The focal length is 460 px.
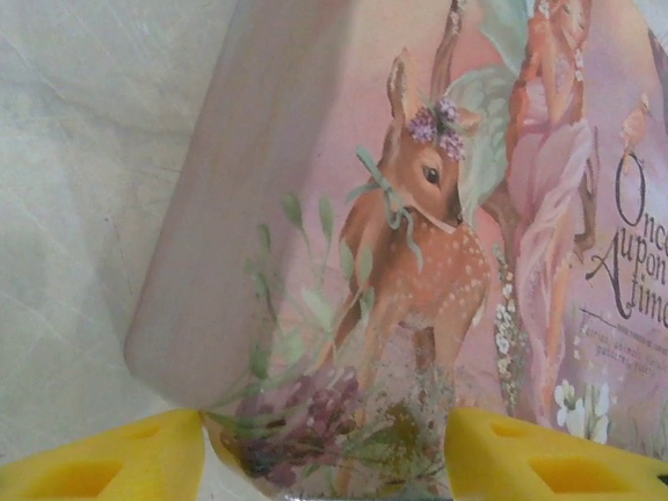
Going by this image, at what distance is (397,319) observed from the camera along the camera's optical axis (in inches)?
3.56

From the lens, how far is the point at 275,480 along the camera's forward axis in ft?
0.250

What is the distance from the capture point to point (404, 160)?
9.3 cm

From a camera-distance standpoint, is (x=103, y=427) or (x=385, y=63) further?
(x=103, y=427)

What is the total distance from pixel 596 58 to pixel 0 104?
0.181 meters

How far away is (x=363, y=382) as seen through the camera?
85mm

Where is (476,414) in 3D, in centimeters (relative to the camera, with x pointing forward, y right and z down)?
(8.5, 2.6, 3.1)

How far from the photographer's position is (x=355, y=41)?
87 mm

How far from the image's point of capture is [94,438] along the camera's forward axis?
0.075m

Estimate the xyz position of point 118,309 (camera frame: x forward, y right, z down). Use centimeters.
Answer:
(13.9, -6.7, 1.8)

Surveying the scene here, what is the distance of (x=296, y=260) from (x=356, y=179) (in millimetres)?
20

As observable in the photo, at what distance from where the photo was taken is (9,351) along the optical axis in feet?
0.397

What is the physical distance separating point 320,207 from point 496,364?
62 mm

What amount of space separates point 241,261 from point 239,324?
13 mm

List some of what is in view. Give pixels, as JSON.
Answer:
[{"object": "pink tin", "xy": [304, 154]}]

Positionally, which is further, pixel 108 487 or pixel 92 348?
pixel 92 348

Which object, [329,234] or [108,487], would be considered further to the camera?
[329,234]

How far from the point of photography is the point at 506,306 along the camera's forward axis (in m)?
0.113
